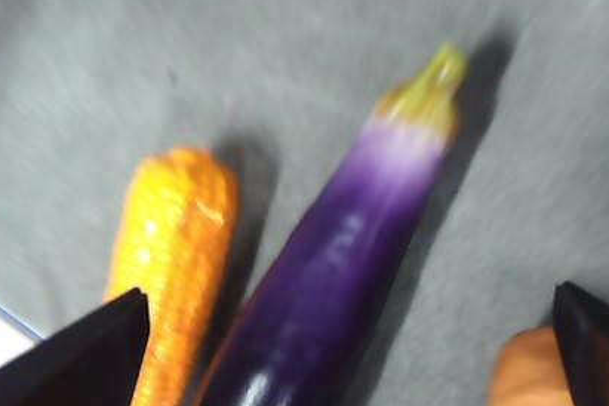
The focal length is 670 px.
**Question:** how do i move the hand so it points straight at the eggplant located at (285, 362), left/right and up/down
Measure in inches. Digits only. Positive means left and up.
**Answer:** 0.9, -2.9

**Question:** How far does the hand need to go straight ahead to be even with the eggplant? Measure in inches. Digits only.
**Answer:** 3.0

